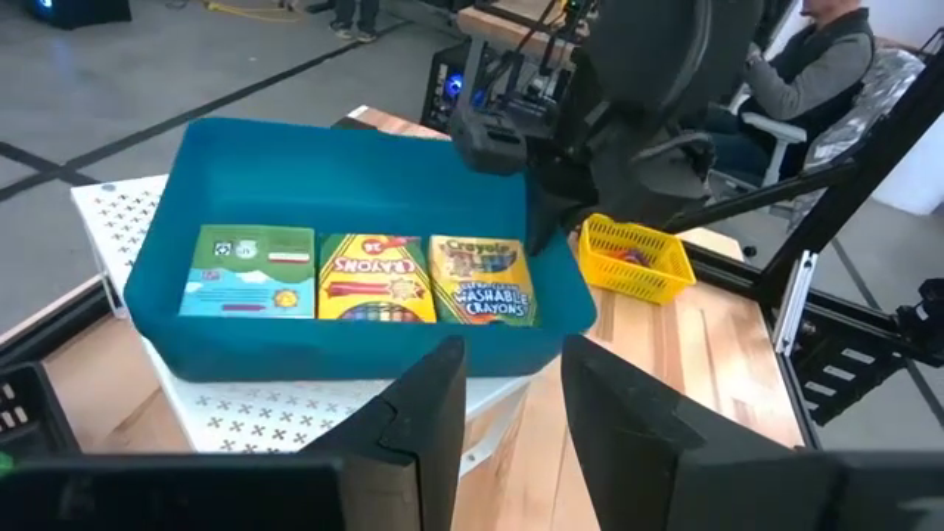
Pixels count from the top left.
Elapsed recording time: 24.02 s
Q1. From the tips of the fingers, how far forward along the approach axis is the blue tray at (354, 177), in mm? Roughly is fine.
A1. Estimated 252 mm.

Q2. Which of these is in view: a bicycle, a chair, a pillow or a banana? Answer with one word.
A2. Chair

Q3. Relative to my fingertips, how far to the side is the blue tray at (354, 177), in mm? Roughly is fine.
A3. 99 mm to the left, roughly.

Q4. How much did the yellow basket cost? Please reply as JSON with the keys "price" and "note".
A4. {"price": null, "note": "The photo doesn't show what the basket cost, so I can't tell."}

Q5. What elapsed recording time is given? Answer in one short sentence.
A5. The elapsed recording time is 24.02 s.

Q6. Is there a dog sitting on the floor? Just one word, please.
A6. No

